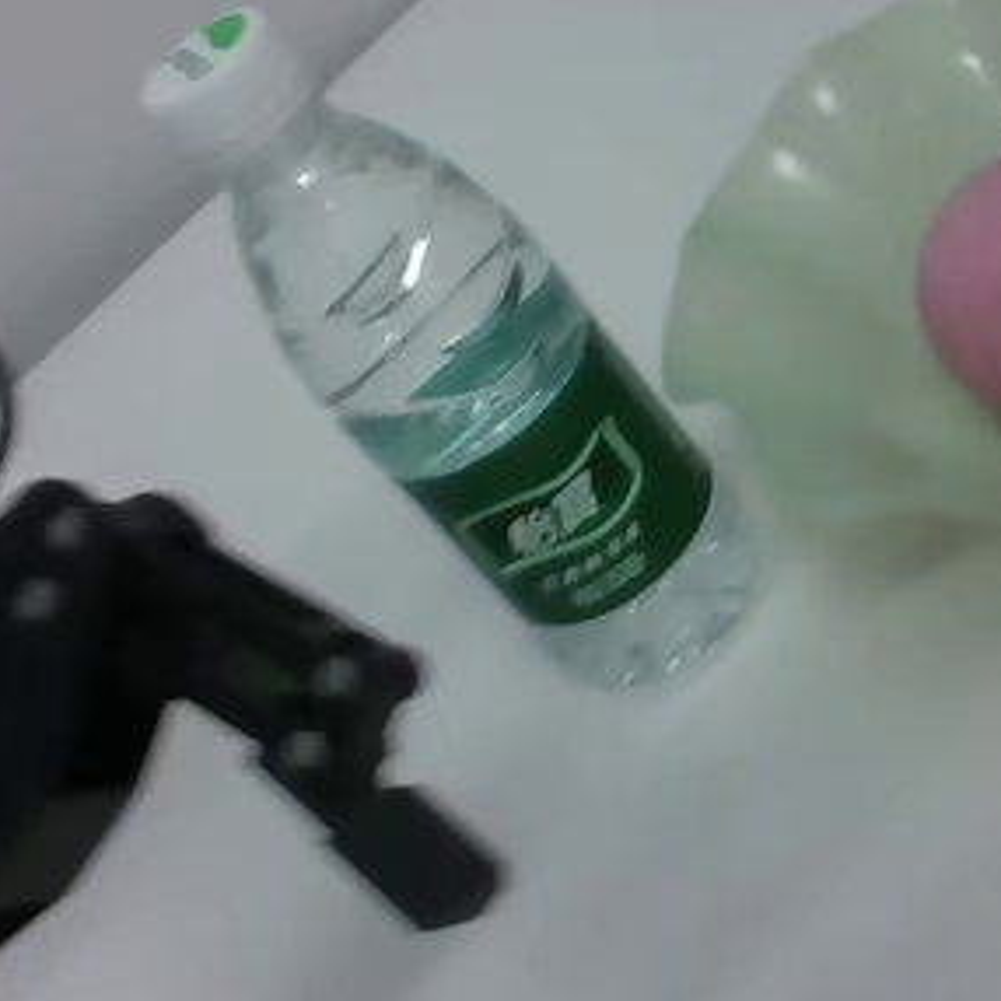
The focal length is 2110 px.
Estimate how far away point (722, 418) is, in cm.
56.5
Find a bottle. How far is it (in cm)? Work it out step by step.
Position in the image: (460, 390)
Endpoints: (184, 41), (712, 645)
Apparent size = sqrt((712 - 184)**2 + (645 - 41)**2) = 802 px
True size ~ 18.0 cm
Distance from the camera = focal length * true size / apparent size = 2110 * 18.0 / 802 = 47.4 cm
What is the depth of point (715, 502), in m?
0.493
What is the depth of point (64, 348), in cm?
84.0
